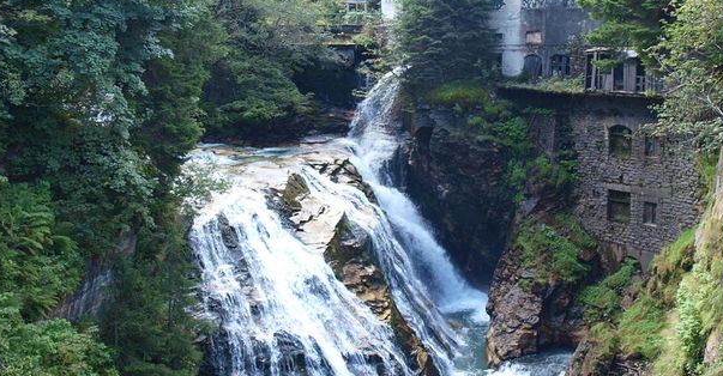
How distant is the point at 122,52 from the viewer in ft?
52.3

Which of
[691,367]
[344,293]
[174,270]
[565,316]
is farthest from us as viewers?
[565,316]

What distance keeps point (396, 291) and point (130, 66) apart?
10.2 meters

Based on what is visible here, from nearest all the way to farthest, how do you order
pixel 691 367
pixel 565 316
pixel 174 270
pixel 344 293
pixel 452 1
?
pixel 691 367 → pixel 174 270 → pixel 344 293 → pixel 565 316 → pixel 452 1

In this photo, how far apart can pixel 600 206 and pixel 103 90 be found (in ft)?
53.4

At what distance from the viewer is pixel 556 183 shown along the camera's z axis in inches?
1029

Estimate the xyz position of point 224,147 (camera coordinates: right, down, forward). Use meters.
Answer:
(-4.78, -1.44, 29.30)

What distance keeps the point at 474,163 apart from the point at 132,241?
13.8 m

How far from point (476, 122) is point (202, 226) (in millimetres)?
11286

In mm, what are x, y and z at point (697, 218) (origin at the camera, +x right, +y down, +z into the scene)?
(9708, 906, 22551)

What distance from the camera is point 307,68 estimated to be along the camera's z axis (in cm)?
3426

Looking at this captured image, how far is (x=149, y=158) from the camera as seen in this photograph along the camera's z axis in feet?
56.0

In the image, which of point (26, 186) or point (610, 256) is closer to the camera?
point (26, 186)

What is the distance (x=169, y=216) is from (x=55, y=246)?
3405 mm

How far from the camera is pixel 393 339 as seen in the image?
2006cm

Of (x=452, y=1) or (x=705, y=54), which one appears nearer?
(x=705, y=54)

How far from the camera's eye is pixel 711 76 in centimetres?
1574

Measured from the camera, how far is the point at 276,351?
17881 millimetres

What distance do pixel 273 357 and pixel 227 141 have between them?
14039 millimetres

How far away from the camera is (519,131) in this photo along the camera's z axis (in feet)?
89.5

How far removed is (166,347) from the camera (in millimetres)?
15424

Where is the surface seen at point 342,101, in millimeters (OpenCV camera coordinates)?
(-790, -3712, 34593)

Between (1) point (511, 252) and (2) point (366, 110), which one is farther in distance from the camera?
(2) point (366, 110)
